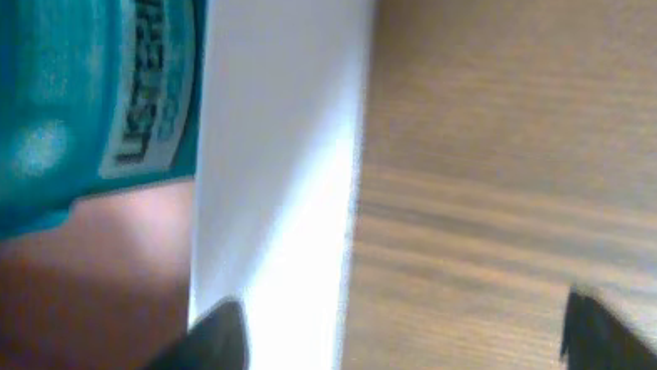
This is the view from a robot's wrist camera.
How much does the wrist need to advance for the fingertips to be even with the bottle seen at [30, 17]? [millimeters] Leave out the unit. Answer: 19
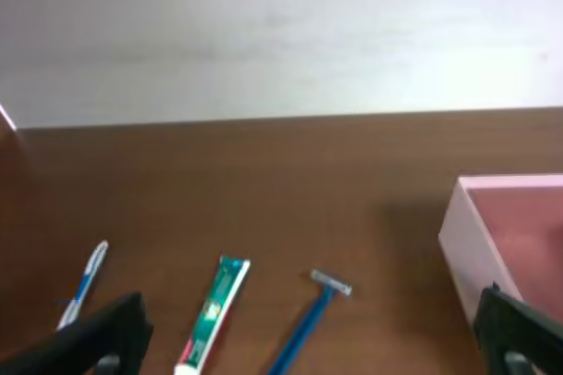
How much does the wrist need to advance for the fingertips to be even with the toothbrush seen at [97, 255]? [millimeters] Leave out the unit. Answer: 236
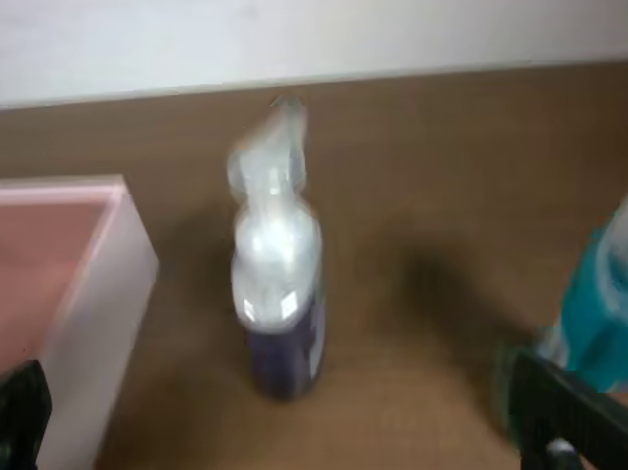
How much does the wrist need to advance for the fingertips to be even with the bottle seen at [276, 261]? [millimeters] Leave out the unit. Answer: 114
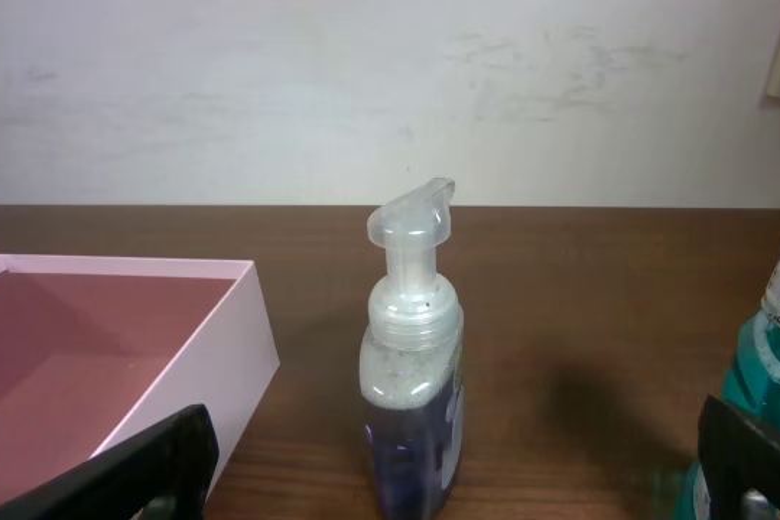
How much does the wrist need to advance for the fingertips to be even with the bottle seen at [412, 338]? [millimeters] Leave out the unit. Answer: 95
